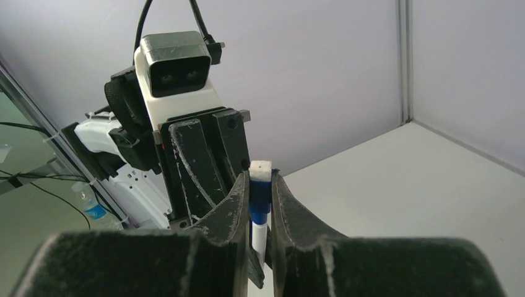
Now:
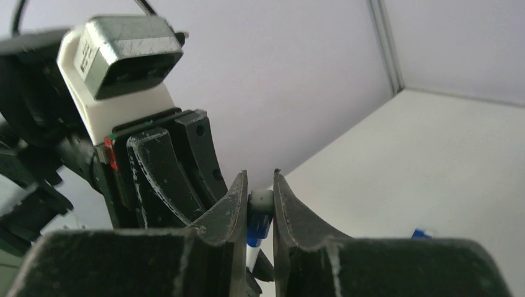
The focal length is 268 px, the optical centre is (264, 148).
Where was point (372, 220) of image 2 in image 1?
[352, 224]
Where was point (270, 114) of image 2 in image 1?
[291, 117]
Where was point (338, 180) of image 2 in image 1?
[335, 186]
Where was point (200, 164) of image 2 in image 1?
moved
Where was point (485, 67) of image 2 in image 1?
[480, 121]
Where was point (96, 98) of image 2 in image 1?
moved
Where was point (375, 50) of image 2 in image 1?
[395, 80]
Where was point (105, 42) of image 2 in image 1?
moved
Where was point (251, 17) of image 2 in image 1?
[295, 33]
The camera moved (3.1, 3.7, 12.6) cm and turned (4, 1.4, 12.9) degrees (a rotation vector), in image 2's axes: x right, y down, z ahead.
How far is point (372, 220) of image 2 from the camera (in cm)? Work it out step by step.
Match in image 1: (352, 224)
Lens distortion: small
Without the rotation = (352, 224) rotated by (-4, -1.4, -12.9) degrees = (363, 222)
Shift in x = 363 - 372 = -9 px, too small to triangulate
Depth by eye ≈ 49.1 cm
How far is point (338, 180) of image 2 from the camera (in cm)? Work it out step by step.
Match in image 1: (335, 186)
Lens distortion: small
Without the rotation = (335, 186) rotated by (-4, -1.4, -12.9) degrees = (338, 189)
Shift in y = 189 - 180 = 9 px, too small to triangulate
Depth by eye ≈ 61.2 cm
